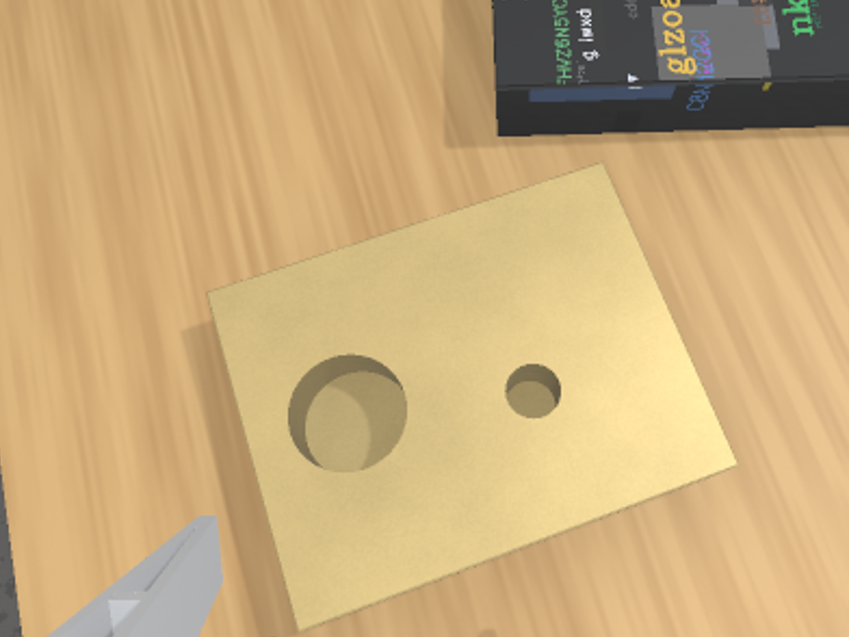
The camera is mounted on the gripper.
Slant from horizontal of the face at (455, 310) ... 0°
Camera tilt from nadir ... 18°
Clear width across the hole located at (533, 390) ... 0.014 meters
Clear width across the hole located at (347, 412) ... 0.029 meters
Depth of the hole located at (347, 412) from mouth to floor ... 0.018 meters
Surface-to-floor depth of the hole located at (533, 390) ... 0.019 meters
